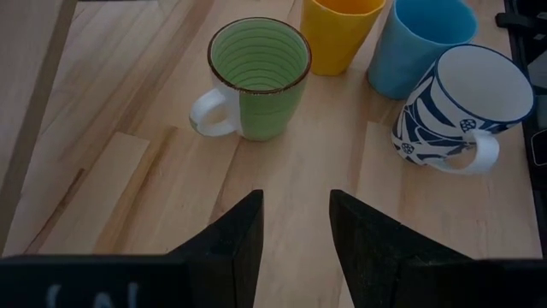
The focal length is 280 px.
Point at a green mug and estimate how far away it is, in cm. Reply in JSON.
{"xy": [259, 54], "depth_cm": 26.8}
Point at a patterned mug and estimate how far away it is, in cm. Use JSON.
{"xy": [470, 101], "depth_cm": 25.8}
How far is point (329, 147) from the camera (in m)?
0.319
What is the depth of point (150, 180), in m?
0.284
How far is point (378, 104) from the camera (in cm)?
35.1
